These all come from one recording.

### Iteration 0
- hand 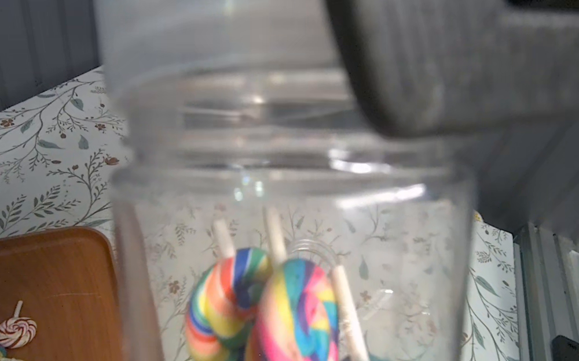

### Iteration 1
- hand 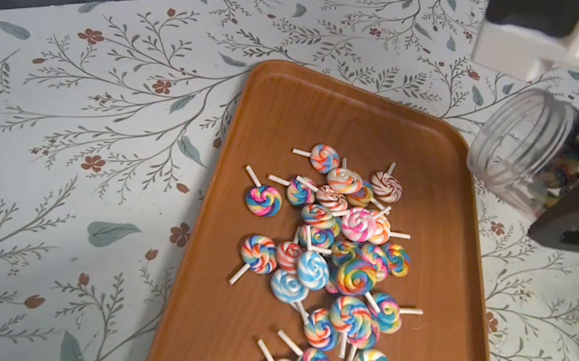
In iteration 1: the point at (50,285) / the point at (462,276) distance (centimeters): 29.5
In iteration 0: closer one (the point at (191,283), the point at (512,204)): point at (191,283)
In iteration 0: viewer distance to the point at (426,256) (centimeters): 6.2
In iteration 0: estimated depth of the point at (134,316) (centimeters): 6.4
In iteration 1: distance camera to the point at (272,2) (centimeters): 43.7
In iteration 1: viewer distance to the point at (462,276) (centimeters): 31.1
